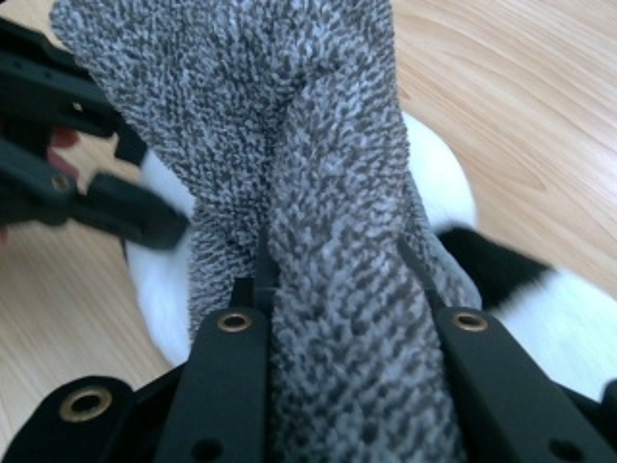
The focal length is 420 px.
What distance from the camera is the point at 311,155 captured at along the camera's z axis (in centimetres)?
8.6

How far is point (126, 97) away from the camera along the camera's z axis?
0.100 meters

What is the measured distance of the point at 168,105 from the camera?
9.9 centimetres

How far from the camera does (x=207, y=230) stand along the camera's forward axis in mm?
122

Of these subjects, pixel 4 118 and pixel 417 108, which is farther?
pixel 417 108

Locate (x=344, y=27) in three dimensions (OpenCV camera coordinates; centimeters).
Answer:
(0.8, -4.4, 9.1)

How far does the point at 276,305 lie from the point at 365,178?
0.098 feet

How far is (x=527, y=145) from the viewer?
0.838ft

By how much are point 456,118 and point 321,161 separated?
8.27 inches

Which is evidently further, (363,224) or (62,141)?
(62,141)

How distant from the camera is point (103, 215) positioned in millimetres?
146

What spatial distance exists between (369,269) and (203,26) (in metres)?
0.067

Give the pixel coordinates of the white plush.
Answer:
(164, 280)

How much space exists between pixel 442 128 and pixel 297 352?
0.749 feet

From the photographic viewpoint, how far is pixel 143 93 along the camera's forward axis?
0.099 m

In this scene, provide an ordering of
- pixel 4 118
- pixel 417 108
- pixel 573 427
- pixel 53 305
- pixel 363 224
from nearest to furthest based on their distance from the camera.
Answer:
pixel 573 427, pixel 363 224, pixel 4 118, pixel 53 305, pixel 417 108

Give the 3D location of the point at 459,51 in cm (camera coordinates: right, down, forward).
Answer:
(10.3, -12.3, 28.9)

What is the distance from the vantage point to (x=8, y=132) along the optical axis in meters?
0.171
